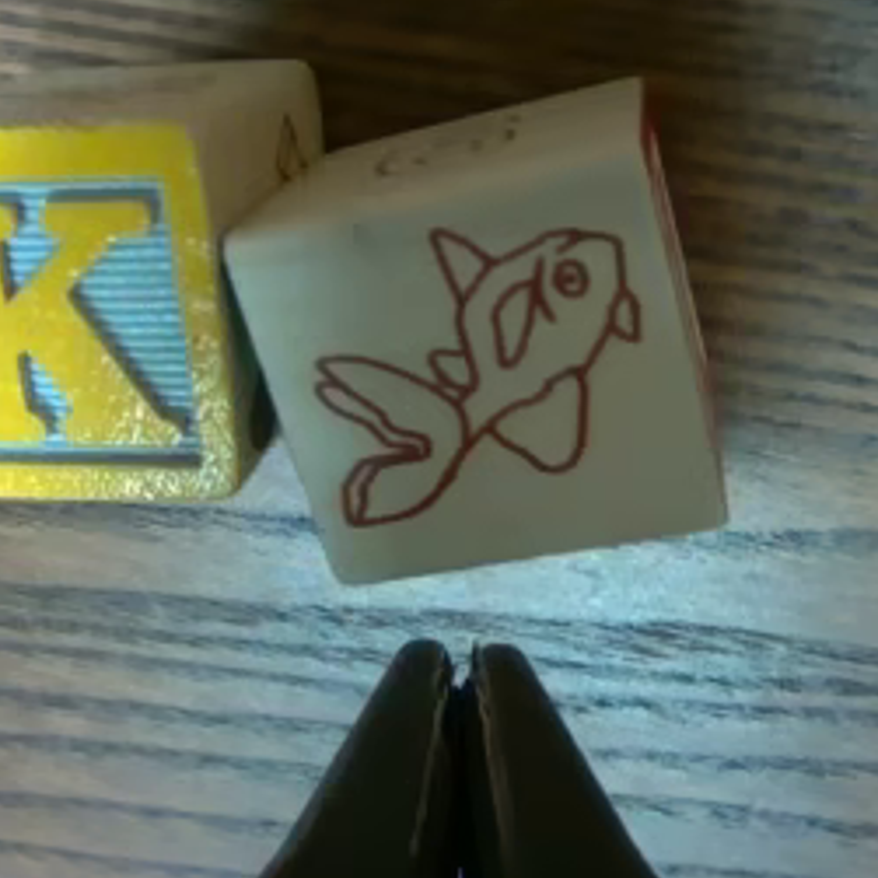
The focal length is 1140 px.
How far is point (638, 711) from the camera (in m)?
0.123
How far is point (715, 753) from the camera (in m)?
0.124
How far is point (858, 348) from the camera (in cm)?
10.6
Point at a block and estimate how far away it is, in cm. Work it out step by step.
Position in the image: (459, 288)
Opposite edges: (275, 394), (687, 299)
Apparent span = sqrt((687 - 275)^2 + (394 - 299)^2) = 423 px
Real span ≈ 3.0 cm
Depth = focal length * real span / apparent span = 1140 * 3.0 / 423 = 8.1 cm
